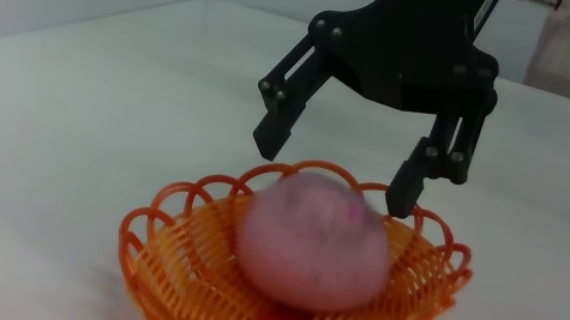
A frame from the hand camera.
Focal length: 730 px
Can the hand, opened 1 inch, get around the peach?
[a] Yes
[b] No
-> b
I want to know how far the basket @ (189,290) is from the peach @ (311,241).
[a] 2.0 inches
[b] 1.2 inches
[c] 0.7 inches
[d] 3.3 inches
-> a
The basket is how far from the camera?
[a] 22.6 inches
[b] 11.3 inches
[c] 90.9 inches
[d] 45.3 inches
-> b
